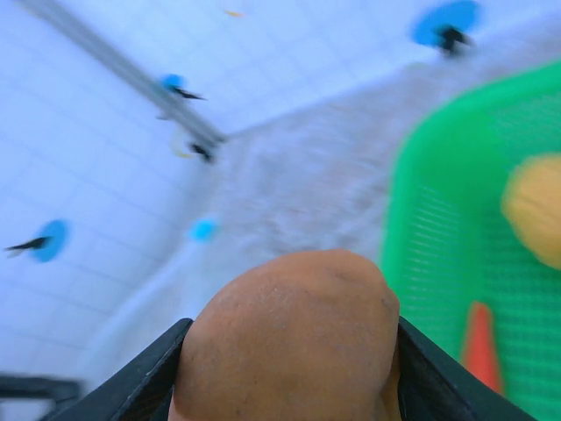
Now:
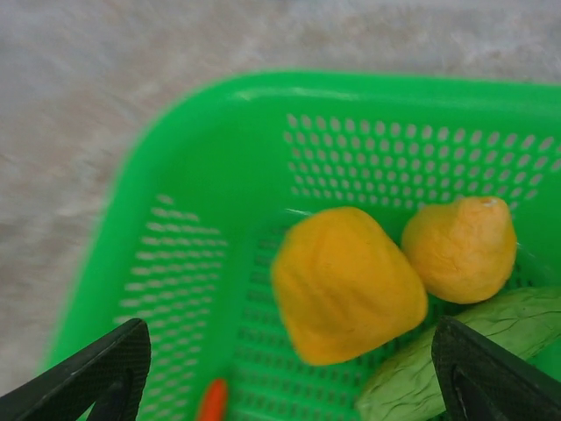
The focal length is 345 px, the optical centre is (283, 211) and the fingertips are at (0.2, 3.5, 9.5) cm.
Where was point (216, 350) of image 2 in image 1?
[471, 287]
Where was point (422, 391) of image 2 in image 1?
out of view
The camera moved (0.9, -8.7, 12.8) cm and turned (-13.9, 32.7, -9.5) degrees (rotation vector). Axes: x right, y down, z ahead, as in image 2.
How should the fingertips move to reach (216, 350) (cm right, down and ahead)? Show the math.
Match in image 1: (471, 287)
Lens distortion: small
Corrected for the turn = (471, 287) rotated by (13.9, -32.7, 9.5) degrees = (250, 207)
Parallax in y = 207 - 350 = -143 px
Pixels from centre = 207 - 211 = -4 px
Depth = (focal length * move down - pixels from centre * move ahead) / parallax = (345 * (-8.7) - (-4) * 12.8) / (-143) = (-3001.5 - (-51.2)) / (-143) = -2950.3 / (-143) = 20.6 cm
Right of the camera = (x - centre x) * depth / focal length = (216 - 283) * 20.6 / 345 = -4.0 cm
Down from the camera = (y - centre y) * depth / focal length = (350 - 211) * 20.6 / 345 = 8.3 cm
From the fingertips = (right, down, depth) - fingertips = (-4.0, 8.3, 20.6) - (0.2, 3.5, 9.5) = (-4.2, 4.8, 11.1) cm
Between the fingers? no
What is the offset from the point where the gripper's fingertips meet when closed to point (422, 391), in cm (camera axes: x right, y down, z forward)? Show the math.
Match in image 1: out of view, so can't triangulate
Depth: about 16.1 cm
Right of the camera: about 6.6 cm
Down from the camera: about 8.6 cm
From the fingertips = (right, down, depth) - fingertips = (6.6, 8.6, 16.1) - (0.2, 3.5, 9.5) = (6.4, 5.1, 6.6) cm
Between the fingers? no
